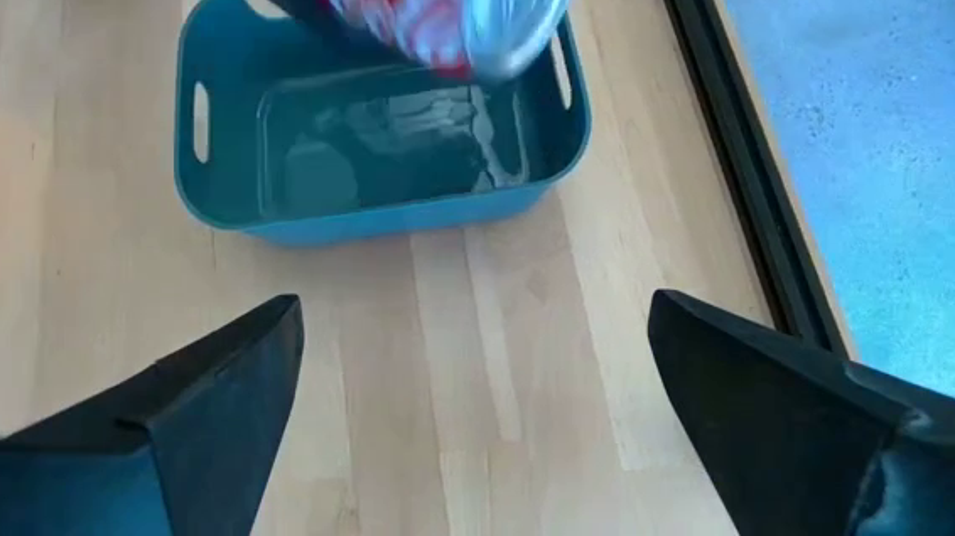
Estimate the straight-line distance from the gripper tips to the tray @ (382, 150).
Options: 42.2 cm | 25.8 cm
25.8 cm

